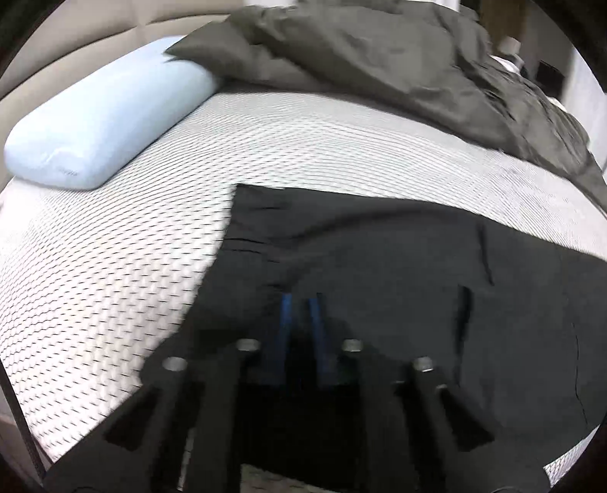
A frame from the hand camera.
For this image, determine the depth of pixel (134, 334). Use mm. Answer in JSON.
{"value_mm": 124}

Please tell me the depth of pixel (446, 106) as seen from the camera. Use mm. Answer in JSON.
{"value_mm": 371}

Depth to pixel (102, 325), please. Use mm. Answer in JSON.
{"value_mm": 123}

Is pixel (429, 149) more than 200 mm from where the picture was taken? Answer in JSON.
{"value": true}

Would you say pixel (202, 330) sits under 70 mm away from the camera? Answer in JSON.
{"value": false}

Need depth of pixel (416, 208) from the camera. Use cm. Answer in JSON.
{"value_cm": 19.4}

